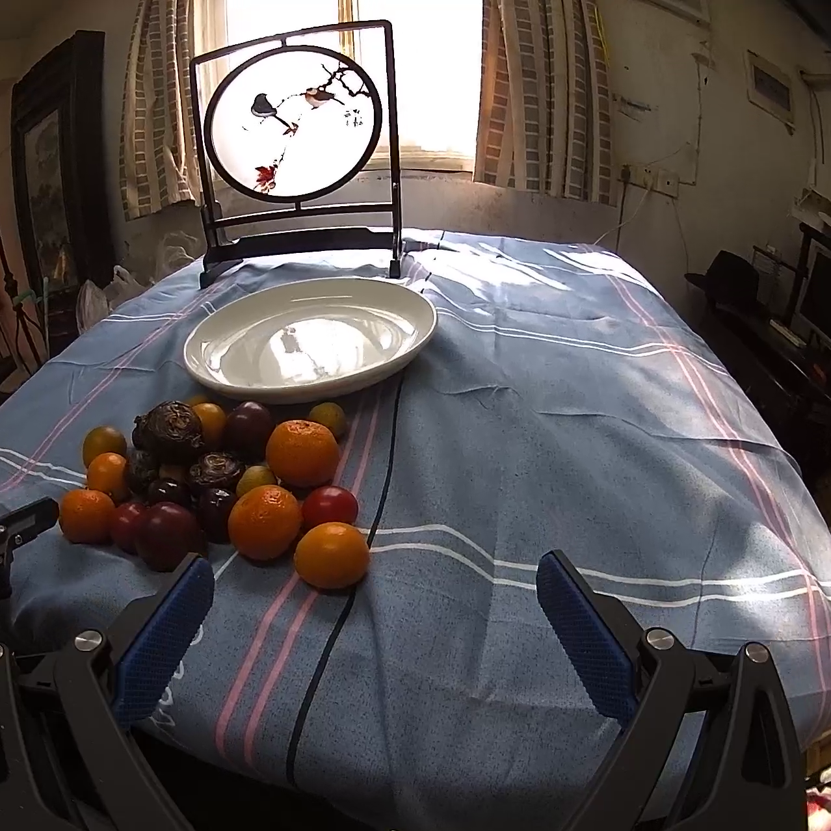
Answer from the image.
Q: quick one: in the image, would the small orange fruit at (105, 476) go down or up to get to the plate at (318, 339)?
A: up
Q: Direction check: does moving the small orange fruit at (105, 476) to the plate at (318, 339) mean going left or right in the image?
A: right
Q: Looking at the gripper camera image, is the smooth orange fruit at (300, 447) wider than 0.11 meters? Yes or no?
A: no
